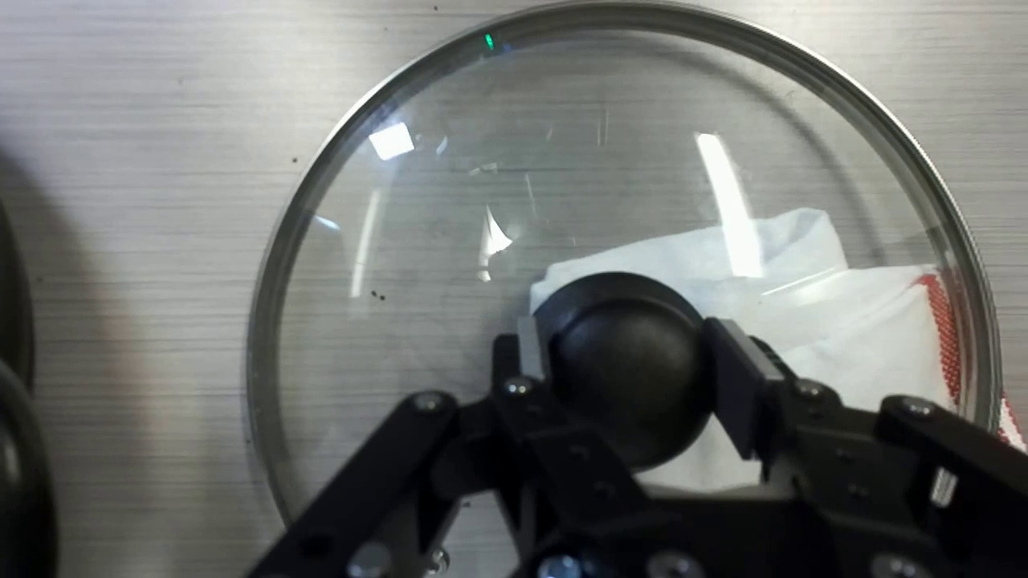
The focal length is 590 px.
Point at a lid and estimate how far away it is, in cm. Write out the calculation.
Position in the image: (615, 135)
Endpoints: (260, 283), (948, 193)
Apparent span = √((948 - 260)² + (283 - 193)²) = 694 px
Real span ≈ 24.6 cm
Depth = focal length · real span / apparent span = 590 · 24.6 / 694 = 20.9 cm
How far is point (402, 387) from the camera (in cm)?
21.9
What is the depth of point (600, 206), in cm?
21.9
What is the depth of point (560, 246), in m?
0.219
